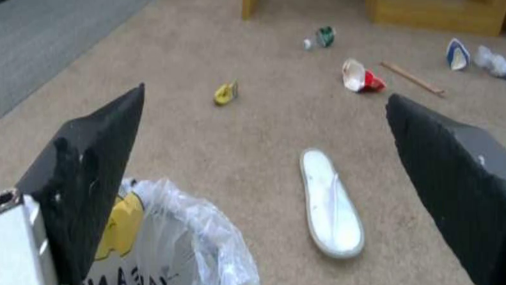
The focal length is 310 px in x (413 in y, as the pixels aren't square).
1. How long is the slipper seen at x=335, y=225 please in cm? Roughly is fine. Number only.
24
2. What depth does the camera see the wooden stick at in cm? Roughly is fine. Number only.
121
